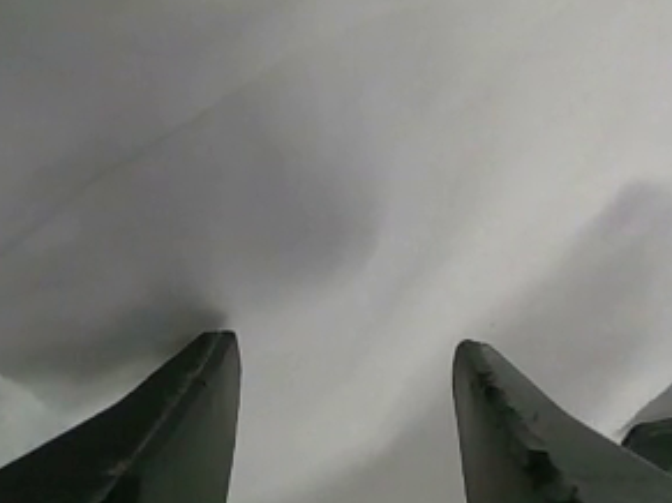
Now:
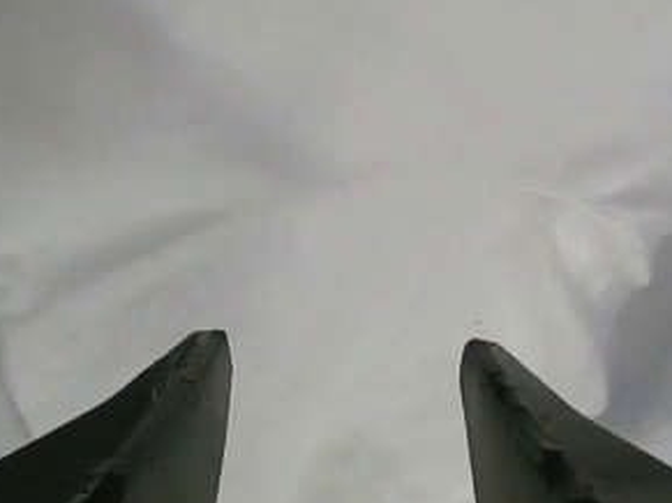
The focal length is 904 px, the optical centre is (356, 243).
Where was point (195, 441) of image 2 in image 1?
on the gripper
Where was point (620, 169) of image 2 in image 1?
out of view
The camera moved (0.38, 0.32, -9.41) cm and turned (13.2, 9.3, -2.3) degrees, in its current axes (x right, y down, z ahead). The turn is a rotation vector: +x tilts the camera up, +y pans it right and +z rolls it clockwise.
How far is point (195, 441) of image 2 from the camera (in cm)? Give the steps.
Match in image 1: it moves with the camera, so can't triangulate
Depth ≈ 12.2 cm
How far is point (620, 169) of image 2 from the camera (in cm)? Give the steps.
Match in image 1: out of view, so can't triangulate
Depth ≈ 32.0 cm
